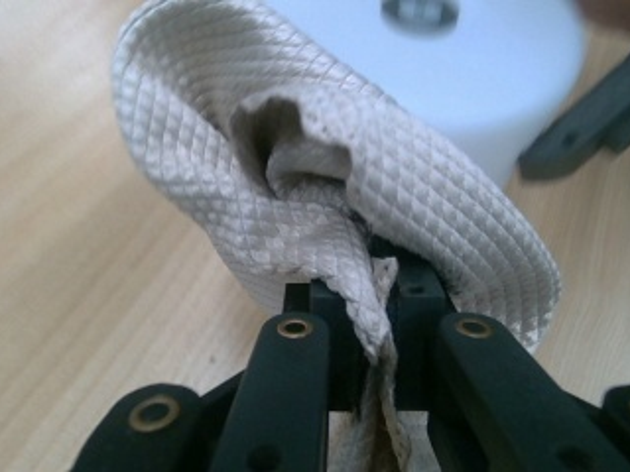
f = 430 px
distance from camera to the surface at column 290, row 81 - 8 cm.
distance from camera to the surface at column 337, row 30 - 8 cm.
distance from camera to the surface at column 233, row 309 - 19 cm.
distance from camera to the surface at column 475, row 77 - 8 cm.
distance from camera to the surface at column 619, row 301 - 20 cm.
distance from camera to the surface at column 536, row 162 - 10 cm.
